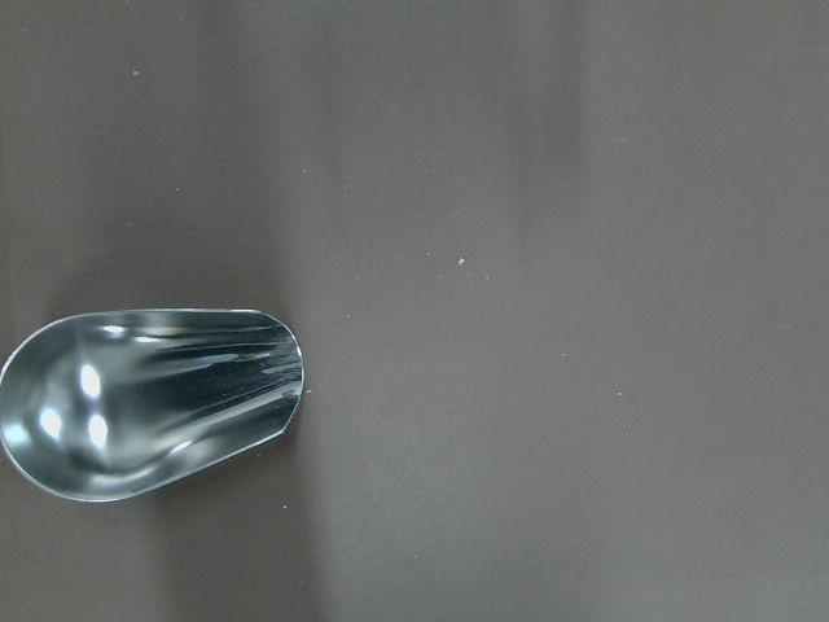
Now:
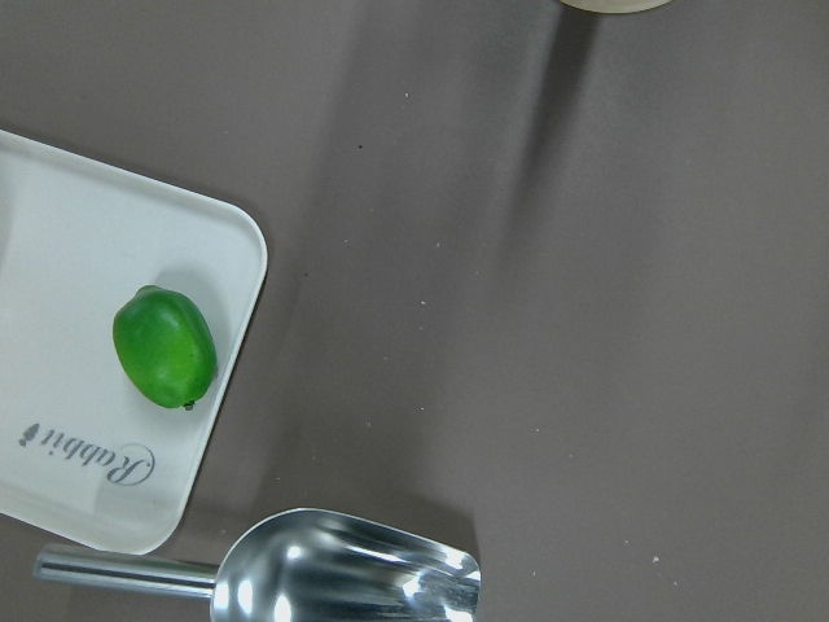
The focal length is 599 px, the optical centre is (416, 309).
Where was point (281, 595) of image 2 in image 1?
[94, 414]
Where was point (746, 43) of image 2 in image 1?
out of view
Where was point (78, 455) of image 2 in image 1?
out of view
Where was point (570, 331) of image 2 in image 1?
[303, 50]
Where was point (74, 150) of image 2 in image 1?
out of view
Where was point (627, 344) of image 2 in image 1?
[367, 45]
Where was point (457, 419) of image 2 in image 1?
[219, 186]
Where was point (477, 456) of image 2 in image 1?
[253, 218]
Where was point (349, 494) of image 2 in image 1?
[138, 302]
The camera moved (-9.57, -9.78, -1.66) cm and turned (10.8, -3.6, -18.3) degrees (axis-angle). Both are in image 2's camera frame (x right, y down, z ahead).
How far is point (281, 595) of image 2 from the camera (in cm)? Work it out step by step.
In image 1: (94, 414)
Lens distortion: small
With the camera's turn undone = (94, 414) rotated by (-10.8, 3.6, 18.3) degrees = (96, 425)
Shift in x = 96 - 281 = -185 px
Pixels from centre = 96 - 416 = -320 px
Depth = (focal length * move right - pixels from centre * move ahead) / shift = (599 * (-9.57) - (-320) * (-1.66)) / (-185) = (-5732.43 - 531.2) / (-185) = -6263.63 / (-185) = 33.9 cm
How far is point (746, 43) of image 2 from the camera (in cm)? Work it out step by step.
In image 1: out of view, so can't triangulate
Estimated depth ≈ 36.3 cm
